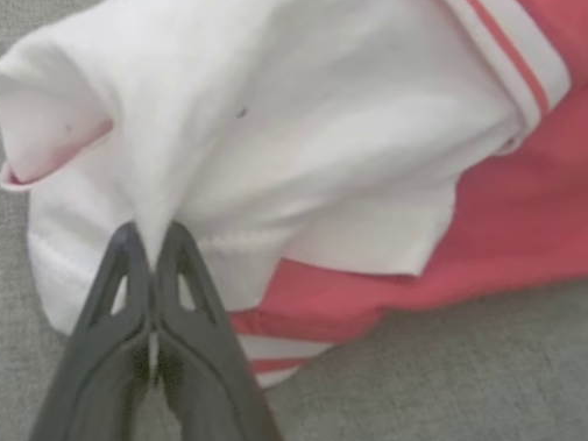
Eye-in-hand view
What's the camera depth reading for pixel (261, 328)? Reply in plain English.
I'd estimate 125 mm.

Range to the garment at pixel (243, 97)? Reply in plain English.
About 103 mm from the camera.

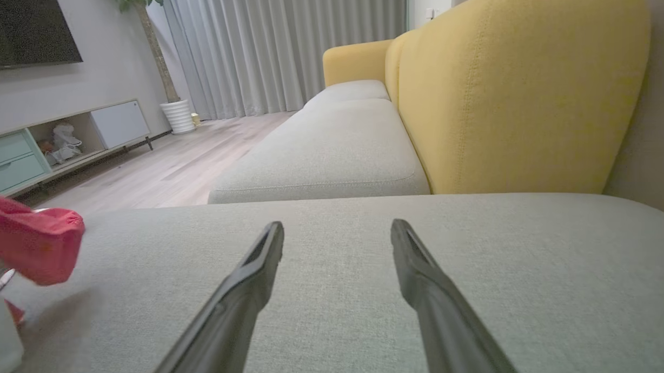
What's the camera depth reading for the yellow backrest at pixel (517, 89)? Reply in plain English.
I'd estimate 439 mm.

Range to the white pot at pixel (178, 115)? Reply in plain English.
About 3257 mm from the camera.

